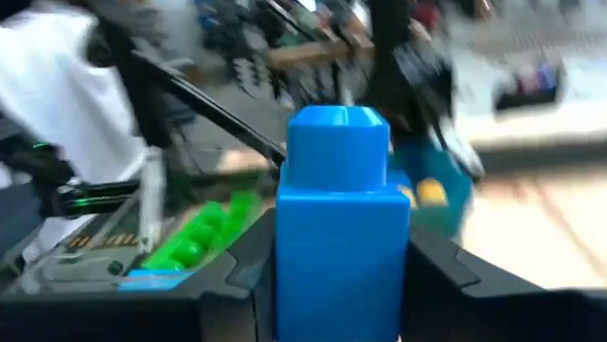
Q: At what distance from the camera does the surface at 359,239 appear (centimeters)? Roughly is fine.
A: It's roughly 7 centimeters from the lens.
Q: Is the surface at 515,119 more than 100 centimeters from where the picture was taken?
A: No.
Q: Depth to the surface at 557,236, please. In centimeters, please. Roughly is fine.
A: It's roughly 34 centimeters from the lens.
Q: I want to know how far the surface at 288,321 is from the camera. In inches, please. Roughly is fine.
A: Looks like 3 inches.
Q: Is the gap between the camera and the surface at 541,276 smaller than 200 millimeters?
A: No.
